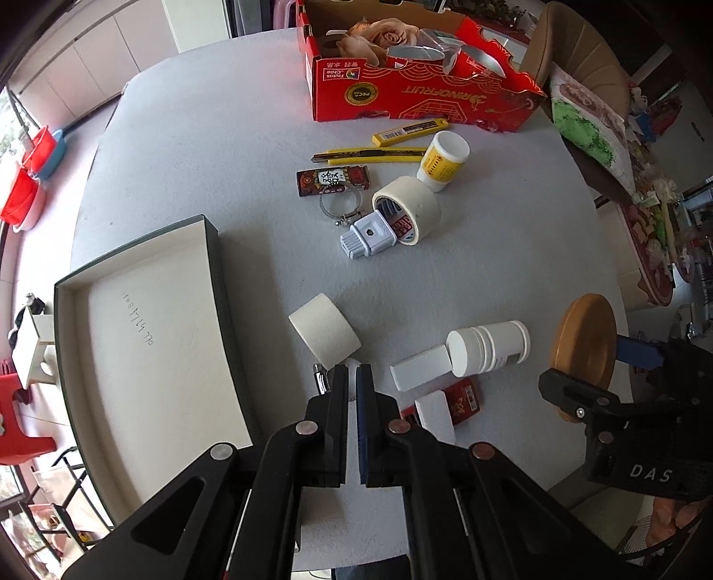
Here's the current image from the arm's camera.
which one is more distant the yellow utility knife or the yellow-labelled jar The yellow utility knife.
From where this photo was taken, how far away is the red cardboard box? 8.5 inches.
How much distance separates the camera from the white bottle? 7.4 inches.
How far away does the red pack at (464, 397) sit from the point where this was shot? 8.2 inches.
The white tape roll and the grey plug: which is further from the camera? The grey plug.
